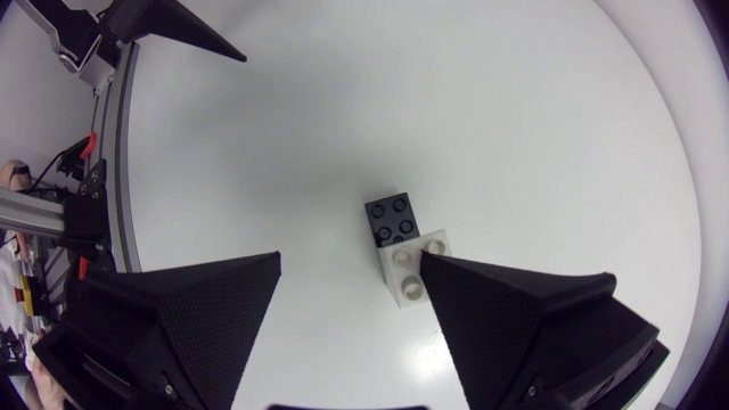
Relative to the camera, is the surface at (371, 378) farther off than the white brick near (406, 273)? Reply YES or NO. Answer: YES
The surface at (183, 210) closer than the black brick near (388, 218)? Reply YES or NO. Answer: NO
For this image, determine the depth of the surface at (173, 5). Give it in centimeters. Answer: 8.2 centimeters
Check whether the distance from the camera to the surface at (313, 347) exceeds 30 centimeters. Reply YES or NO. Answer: NO
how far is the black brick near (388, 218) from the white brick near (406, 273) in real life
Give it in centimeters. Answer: 6.8 centimeters
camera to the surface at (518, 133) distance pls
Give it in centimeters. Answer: 19.8 centimeters
